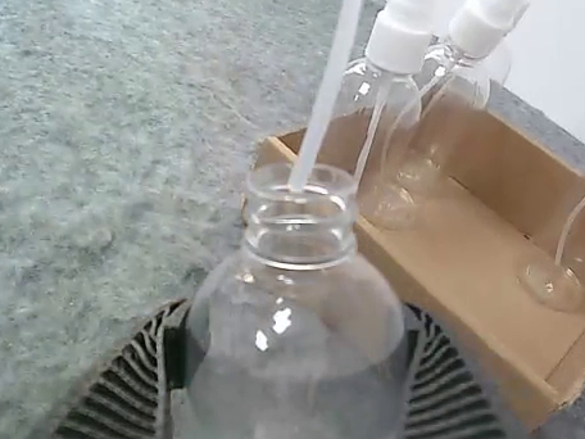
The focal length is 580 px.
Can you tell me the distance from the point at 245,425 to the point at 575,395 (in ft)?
0.470

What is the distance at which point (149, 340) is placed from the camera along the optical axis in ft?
0.372

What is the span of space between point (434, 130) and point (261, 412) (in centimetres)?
22.7

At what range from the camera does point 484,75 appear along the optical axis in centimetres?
26.8

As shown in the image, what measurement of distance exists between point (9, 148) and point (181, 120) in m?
0.092

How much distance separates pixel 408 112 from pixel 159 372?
6.98 inches

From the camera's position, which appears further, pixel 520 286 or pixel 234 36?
pixel 234 36

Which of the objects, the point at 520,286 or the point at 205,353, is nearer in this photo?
the point at 205,353

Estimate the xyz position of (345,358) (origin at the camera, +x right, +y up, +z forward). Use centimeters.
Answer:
(1.0, -2.6, 10.7)

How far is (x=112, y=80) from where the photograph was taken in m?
0.346

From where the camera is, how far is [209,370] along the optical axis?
0.111 meters

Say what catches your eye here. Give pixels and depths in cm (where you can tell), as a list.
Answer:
- tube [335, 54]
- bottle [285, 362]: 10.6 cm

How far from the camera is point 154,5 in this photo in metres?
0.422

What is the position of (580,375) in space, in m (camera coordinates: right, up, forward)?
(0.108, -0.058, 0.217)

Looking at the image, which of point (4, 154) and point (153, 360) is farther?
point (4, 154)

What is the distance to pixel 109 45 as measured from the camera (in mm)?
371

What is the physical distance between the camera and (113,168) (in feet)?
0.967

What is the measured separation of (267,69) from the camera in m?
0.402
